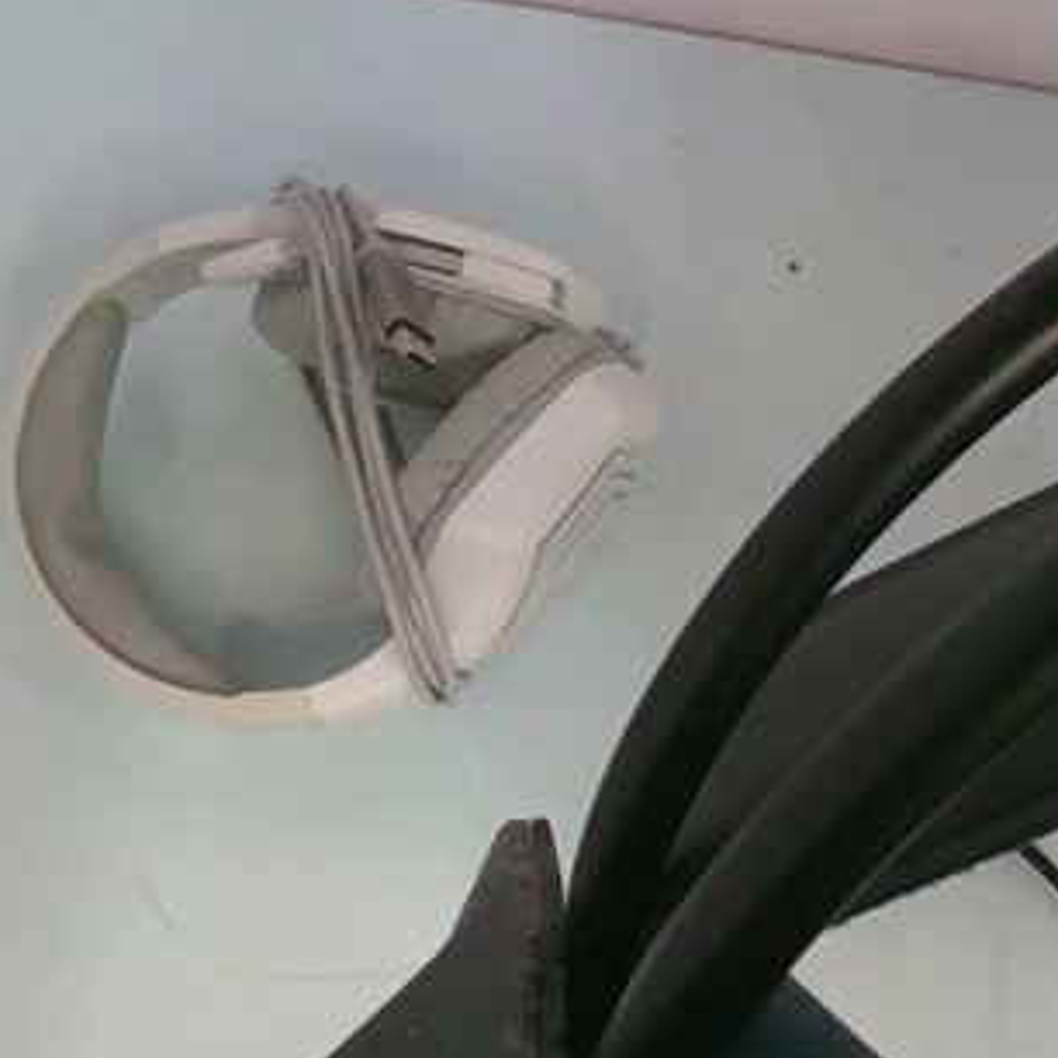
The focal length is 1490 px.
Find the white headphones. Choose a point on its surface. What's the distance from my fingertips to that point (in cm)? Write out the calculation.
Where the fingertips would meet: pixel (615, 862), depth ≈ 14.9 cm
White headphones: pixel (430, 316), depth ≈ 45.8 cm
Ahead = object depth - fingertip depth = 45.8 - 14.9 = 30.9 cm
Right of the fingertips ≈ -6.2 cm
Down from the fingertips ≈ -13.1 cm
Straight-line distance = sqrt(ahead^2 + right^2 + down^2) = sqrt(30.9^2 + (-6.2)^2 + (-13.1)^2) = 34.1 cm
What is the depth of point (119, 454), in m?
0.53
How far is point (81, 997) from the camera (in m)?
0.47
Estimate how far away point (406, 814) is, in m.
0.50
